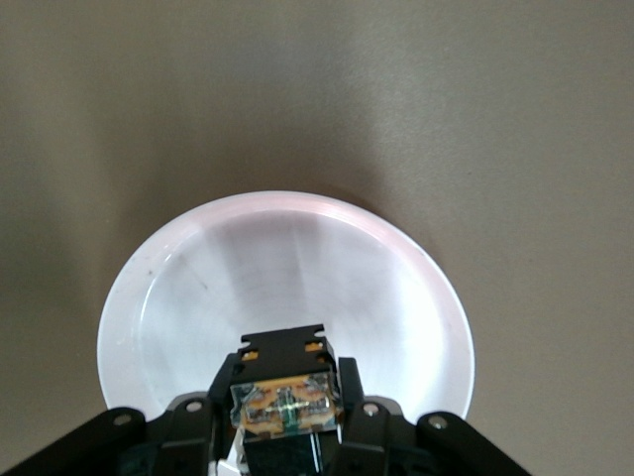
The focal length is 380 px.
**Question:** Depth of the spot at [158, 189] from the viewer? A rough figure will do.
**Answer:** 18cm

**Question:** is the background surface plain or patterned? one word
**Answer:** Plain

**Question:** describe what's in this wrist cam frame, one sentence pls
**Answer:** A shiny whitish round plate sits on a plain grey-brown surface, with a black gripper at the bottom that has a clear part with orange and green bits inside in front of the plate.

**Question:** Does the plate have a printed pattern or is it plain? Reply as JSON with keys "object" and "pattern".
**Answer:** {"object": "plate", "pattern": "plain"}

**Question:** Can you tell how far the spot at [182, 247] is from the camera? A rough figure will do.
**Answer:** 18cm

**Question:** Determine whether the point at pixel [284, 407] is positioned at a distance of less than 24cm from the camera.
**Answer:** yes

**Question:** I'd like the distance from the camera to the spot at [243, 367]. A rough figure will do.
**Answer:** 14cm

